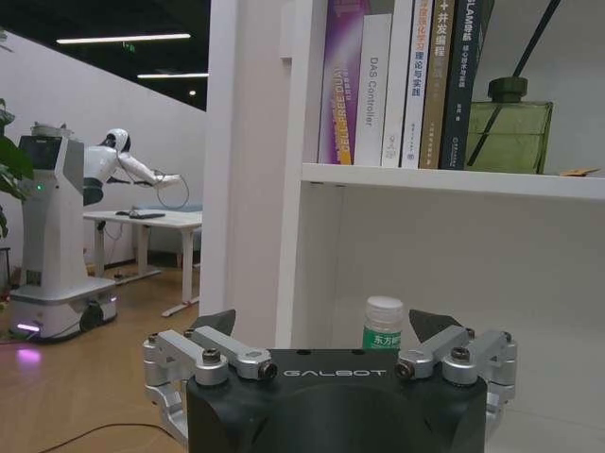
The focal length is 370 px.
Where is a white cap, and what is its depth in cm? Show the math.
Location: (383, 309)
Edge pixels: (366, 309), (403, 309)
Apparent span = 403 − 366 = 37 px
Real span ≈ 3.9 cm
Depth = focal length × real span ÷ apparent span = 370 × 3.9 ÷ 37 = 39.0 cm
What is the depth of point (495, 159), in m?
0.433
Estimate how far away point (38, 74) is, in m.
3.299
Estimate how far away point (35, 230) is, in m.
2.222
